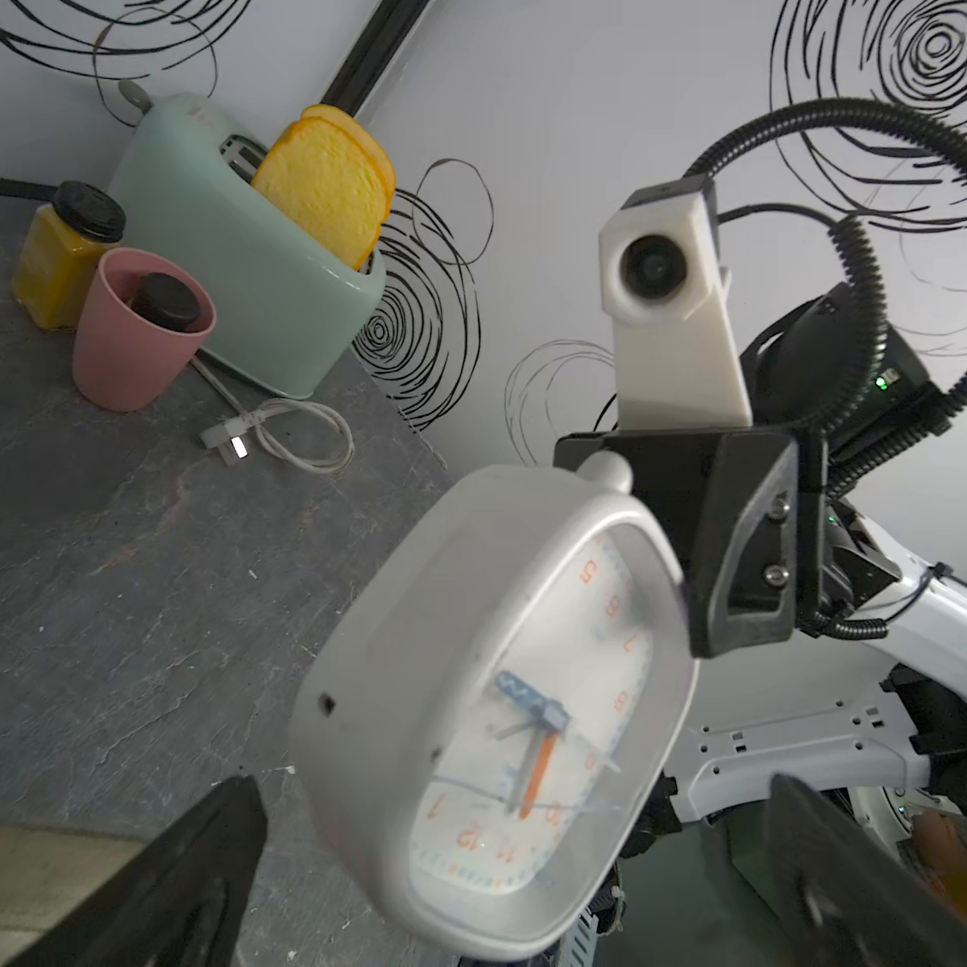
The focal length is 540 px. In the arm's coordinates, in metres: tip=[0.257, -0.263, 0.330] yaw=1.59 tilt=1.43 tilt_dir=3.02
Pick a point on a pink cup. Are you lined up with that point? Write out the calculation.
Pink cup: pixel (134, 336)
Spot straight below the gripper: below the picture
Offset right in the picture ≈ -0.154 m
Offset up in the picture ≈ 0.322 m
Picture right, in the arm's axes = (cos(yaw), sin(yaw)) = (cos(1.59), sin(1.59)) = (-0.019, 1.000)
Picture up, in the arm's axes = (-sin(yaw), cos(yaw)) = (-1.000, -0.019)
Move = offset right × picture right + offset up × picture up = -0.154 × (-0.019, 1.000) + 0.322 × (-1.000, -0.019) = (-0.319, -0.160) m
New position = tip + move = (0.257, -0.263) + (-0.319, -0.160) = (-0.062, -0.423) m
Length of the move = √((-0.319)² + (-0.160)²) = 0.357 m
Lined up (within 0.02 m)? 0.357 ≥ 0.02, so no
